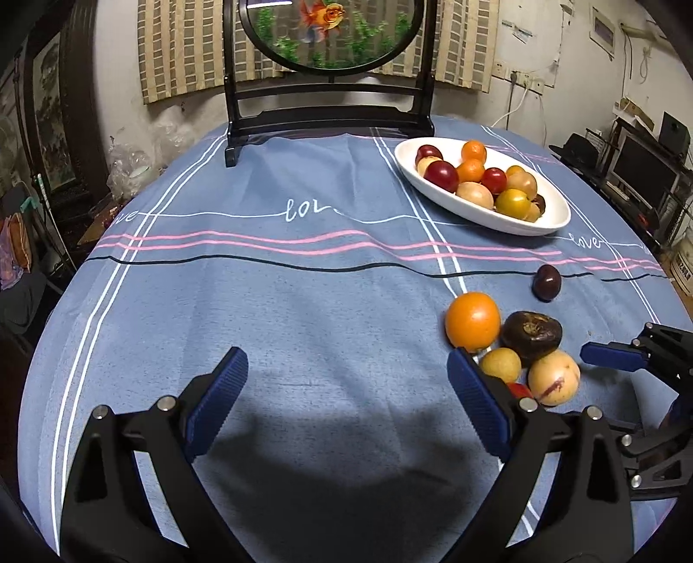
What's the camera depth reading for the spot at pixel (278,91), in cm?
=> 35.5 cm
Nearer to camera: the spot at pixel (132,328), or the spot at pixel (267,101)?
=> The spot at pixel (132,328)
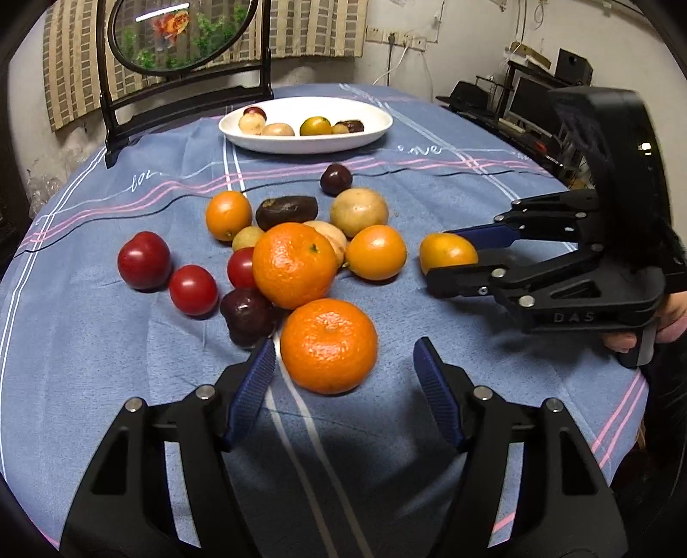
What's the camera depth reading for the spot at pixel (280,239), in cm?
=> 12.3 cm
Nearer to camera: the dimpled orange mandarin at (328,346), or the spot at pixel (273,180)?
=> The dimpled orange mandarin at (328,346)
